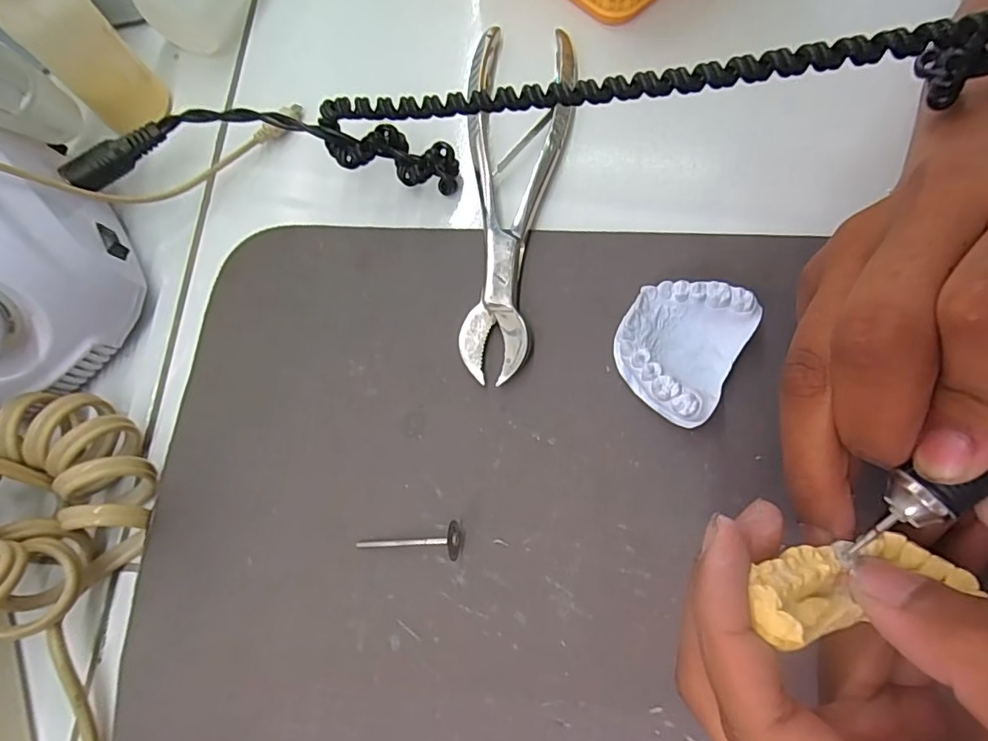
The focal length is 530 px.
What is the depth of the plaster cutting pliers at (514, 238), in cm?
26.3
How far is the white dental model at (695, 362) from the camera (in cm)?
23.4
